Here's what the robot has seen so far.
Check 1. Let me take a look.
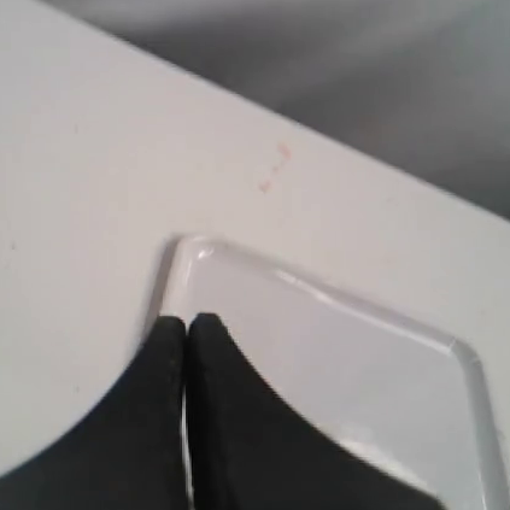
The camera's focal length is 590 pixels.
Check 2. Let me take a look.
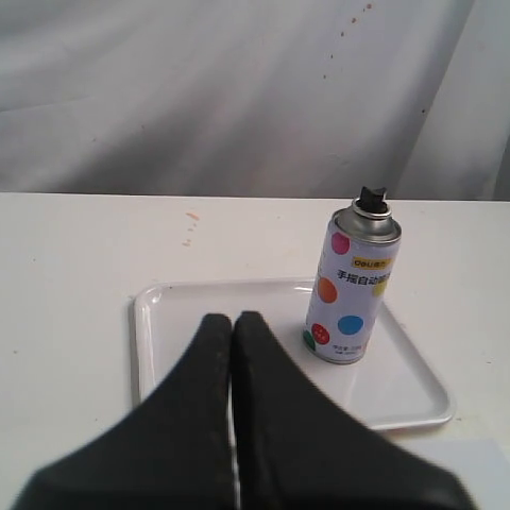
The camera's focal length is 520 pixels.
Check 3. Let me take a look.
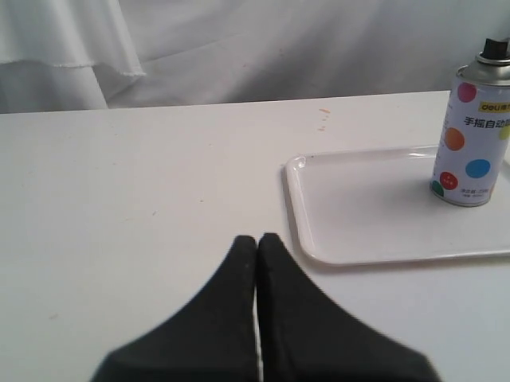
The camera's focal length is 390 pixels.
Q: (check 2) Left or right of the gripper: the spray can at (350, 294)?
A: right
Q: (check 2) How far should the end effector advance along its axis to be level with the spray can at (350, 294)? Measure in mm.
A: 299 millimeters
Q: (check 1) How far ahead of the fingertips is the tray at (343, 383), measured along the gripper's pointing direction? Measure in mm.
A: 254 millimeters
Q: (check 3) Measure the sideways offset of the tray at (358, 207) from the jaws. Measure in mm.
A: right 114 millimeters
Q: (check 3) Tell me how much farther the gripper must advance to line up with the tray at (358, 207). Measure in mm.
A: 287 millimeters
